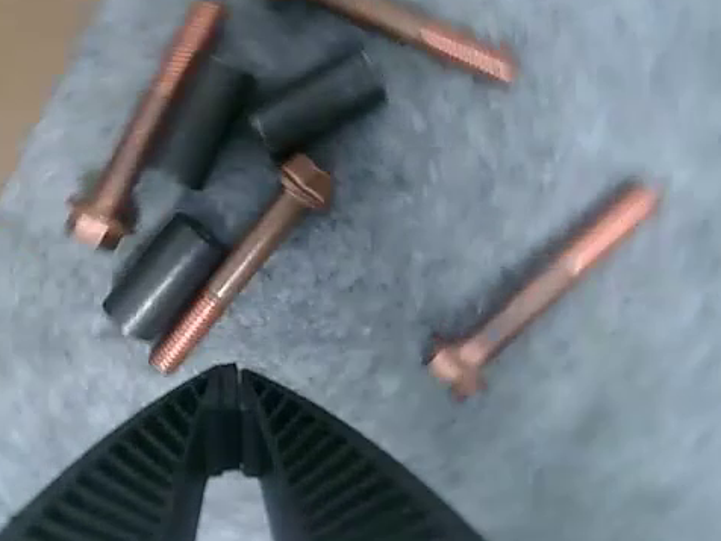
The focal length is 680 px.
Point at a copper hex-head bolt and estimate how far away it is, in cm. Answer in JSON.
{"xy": [455, 362], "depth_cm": 17.7}
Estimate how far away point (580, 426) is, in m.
0.190
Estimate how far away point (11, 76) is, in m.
0.176
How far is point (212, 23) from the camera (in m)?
0.191
